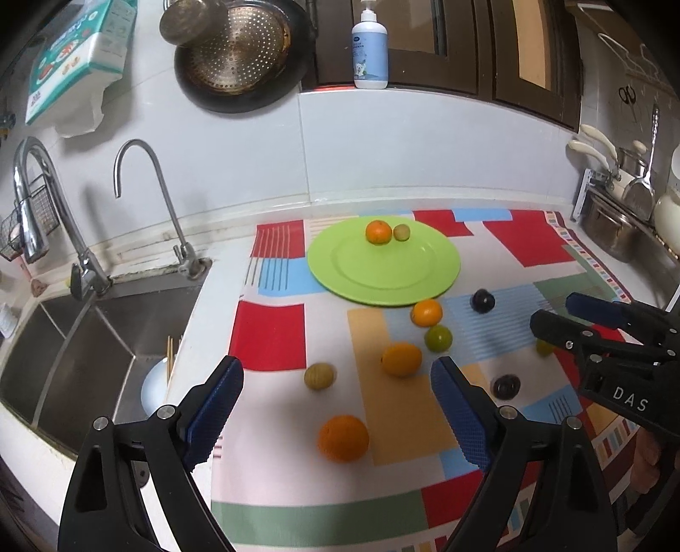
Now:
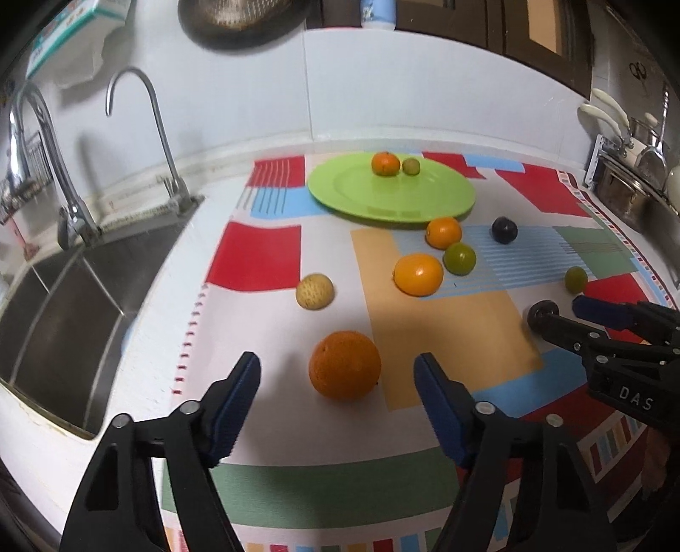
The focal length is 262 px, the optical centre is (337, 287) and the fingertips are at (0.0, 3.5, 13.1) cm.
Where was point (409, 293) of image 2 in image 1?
[395, 375]
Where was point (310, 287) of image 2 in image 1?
[315, 376]
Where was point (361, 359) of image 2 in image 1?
[355, 438]
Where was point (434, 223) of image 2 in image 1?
[420, 305]
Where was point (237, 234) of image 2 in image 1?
[249, 314]
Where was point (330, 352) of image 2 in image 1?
[332, 433]
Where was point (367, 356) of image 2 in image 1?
[359, 435]
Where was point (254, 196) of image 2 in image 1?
[260, 269]
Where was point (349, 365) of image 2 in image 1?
[346, 442]
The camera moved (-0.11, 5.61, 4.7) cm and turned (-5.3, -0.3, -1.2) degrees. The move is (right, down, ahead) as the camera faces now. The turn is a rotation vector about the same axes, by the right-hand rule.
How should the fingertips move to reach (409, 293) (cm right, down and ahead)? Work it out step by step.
In image 1: (395, 375)
Lens distortion: too large to triangulate
Estimated depth ≈ 18.9 cm
Right of the camera ≈ 5.4 cm
Down from the camera ≈ 0.4 cm
From the fingertips = (right, down, depth) - fingertips = (5.4, 0.4, 18.9) - (0.0, 3.5, 13.1) = (5.4, -3.1, 5.8) cm
Is that point where the fingertips would close? no
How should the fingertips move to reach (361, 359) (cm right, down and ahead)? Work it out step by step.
In image 1: (355, 438)
Lens distortion: too large to triangulate
Estimated depth ≈ 12.7 cm
Right of the camera = (x - centre x) * depth / focal length = (361 - 337) * 12.7 / 262 = 1.2 cm
Down from the camera = (y - centre y) * depth / focal length = (359 - 287) * 12.7 / 262 = 3.5 cm
From the fingertips = (right, down, depth) - fingertips = (1.2, 3.5, 12.7) - (0.0, 3.5, 13.1) = (1.2, 0.0, -0.4) cm
Is that point where the fingertips would close? yes
